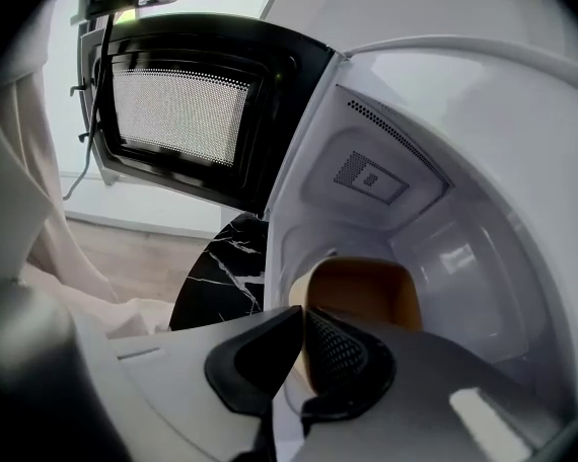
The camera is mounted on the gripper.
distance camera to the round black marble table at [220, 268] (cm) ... 20
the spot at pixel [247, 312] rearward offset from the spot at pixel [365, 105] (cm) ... 8
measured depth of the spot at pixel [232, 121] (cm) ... 15
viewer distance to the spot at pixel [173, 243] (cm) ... 80
